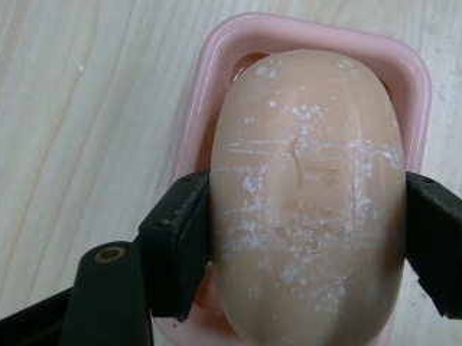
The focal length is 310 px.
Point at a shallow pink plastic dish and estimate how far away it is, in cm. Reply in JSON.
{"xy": [256, 35], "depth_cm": 11.7}
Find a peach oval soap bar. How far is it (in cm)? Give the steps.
Pixel: (308, 172)
Endpoints: (211, 198), (403, 198)
Apparent size = 403 − 211 = 192 px
Physical size ≈ 5.0 cm
Depth = focal length × physical size ÷ apparent size = 310 × 5.0 ÷ 192 = 8.1 cm
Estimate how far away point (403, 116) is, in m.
0.114
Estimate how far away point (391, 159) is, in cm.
8.1
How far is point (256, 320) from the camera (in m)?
0.075
